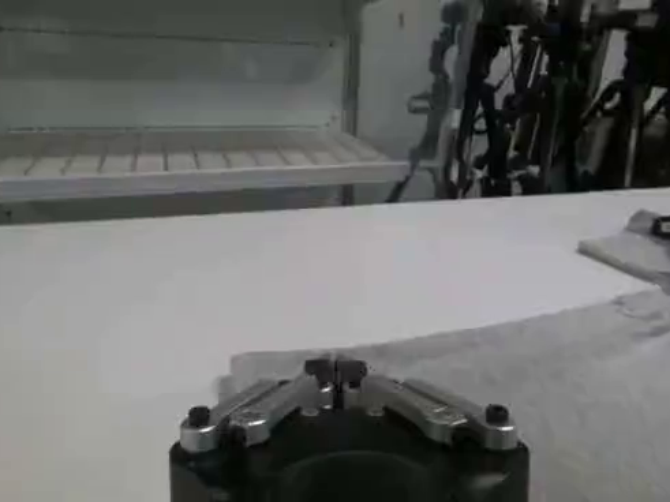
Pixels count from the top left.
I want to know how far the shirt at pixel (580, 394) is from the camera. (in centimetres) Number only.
25.3

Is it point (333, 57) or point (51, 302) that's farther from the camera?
point (333, 57)

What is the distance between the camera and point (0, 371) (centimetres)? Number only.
23.0

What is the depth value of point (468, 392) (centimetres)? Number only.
24.8

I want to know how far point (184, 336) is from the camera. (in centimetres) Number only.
27.2

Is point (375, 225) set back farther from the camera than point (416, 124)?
No.

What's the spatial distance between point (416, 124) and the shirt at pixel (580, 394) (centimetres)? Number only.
110.1

